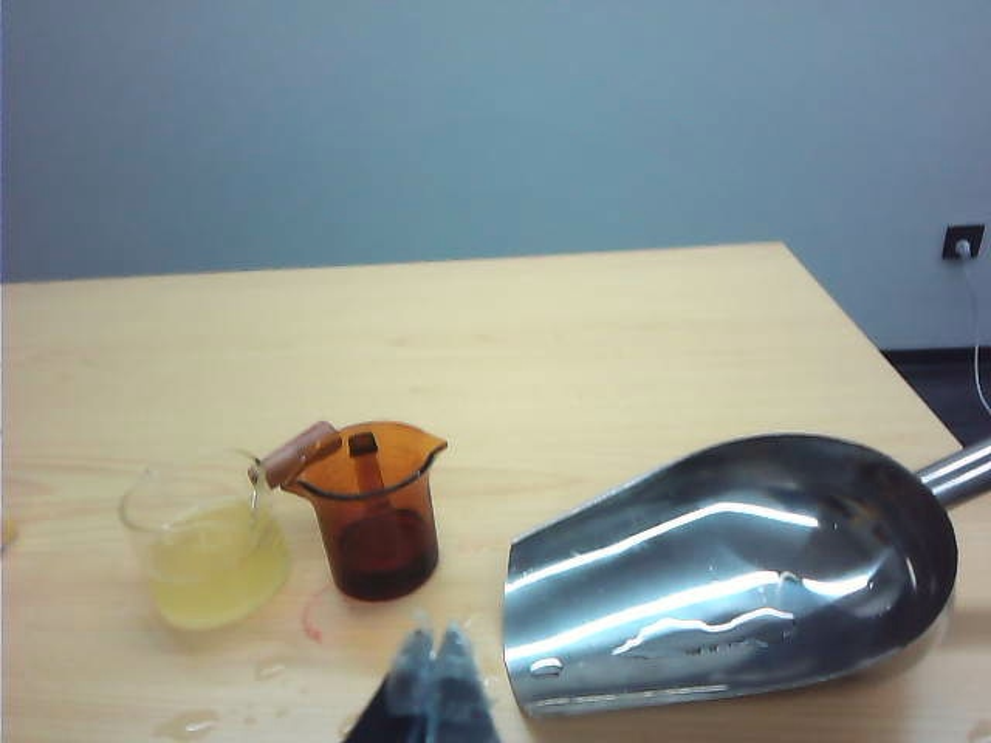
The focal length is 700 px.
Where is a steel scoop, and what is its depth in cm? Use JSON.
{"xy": [745, 573], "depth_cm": 28.7}
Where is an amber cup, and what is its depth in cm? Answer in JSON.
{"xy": [373, 510], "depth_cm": 29.4}
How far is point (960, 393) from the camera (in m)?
1.818
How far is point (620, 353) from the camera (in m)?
0.508
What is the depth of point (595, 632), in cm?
27.8
